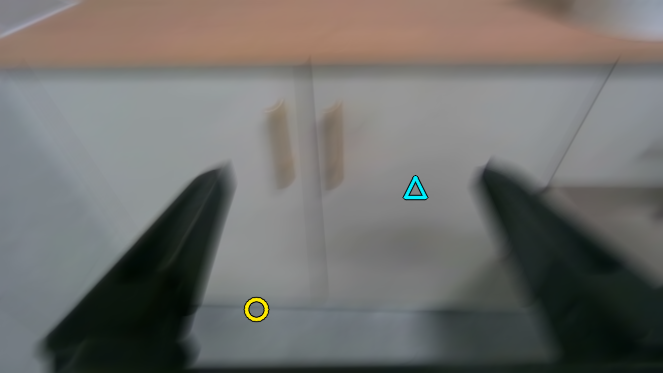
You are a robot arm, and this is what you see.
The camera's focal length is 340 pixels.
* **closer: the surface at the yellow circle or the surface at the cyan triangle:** the surface at the cyan triangle
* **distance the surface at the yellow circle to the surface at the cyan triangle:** 27.0 in
